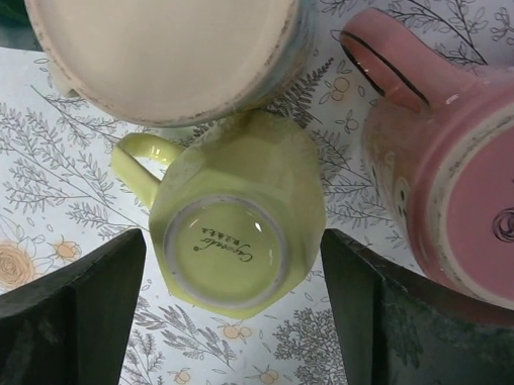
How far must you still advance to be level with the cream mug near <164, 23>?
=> 0.017 metres
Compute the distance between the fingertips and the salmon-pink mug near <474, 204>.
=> 0.083 metres
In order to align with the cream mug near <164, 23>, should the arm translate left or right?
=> left
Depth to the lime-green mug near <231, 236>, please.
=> 0.149 metres
